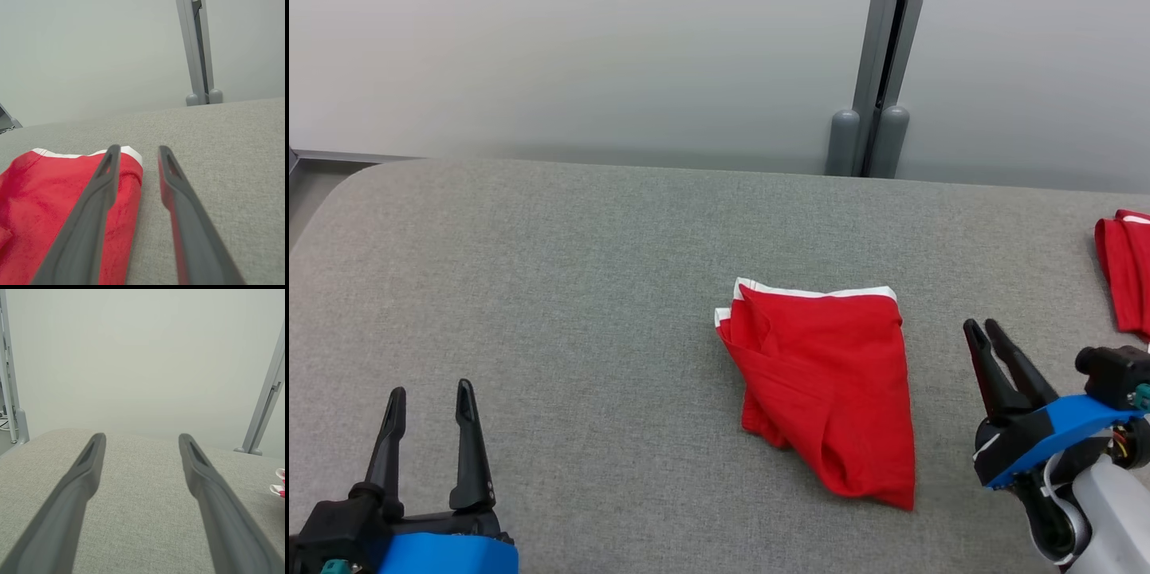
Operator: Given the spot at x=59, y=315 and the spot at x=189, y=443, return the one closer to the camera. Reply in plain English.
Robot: Between the spot at x=59, y=315 and the spot at x=189, y=443, the one closer to the camera is the spot at x=189, y=443.
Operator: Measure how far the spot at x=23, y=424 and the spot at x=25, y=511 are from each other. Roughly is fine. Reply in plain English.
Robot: Measured point to point, the spot at x=23, y=424 and the spot at x=25, y=511 are 0.82 m apart.
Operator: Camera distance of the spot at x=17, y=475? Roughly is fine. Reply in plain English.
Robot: Looking through the camera, the spot at x=17, y=475 is about 0.33 m away.
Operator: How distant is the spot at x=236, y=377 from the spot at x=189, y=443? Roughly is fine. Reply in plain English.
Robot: The spot at x=189, y=443 and the spot at x=236, y=377 sit about 0.66 m from each other.
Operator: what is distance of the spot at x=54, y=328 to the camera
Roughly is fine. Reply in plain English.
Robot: In this image, the depth of the spot at x=54, y=328 is roughly 0.72 m.
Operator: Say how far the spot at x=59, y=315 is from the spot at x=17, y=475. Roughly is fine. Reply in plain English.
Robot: The distance of the spot at x=59, y=315 from the spot at x=17, y=475 is about 0.62 m.
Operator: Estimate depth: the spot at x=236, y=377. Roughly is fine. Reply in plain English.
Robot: From the viewpoint of this photo, the spot at x=236, y=377 is 0.65 m away.
